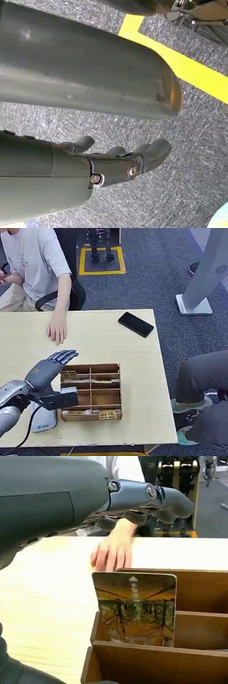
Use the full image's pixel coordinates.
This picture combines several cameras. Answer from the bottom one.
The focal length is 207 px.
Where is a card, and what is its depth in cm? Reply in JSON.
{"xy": [135, 608], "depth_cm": 13.3}
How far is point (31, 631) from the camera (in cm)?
29.1
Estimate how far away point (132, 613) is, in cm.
13.5
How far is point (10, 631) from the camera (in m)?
0.294
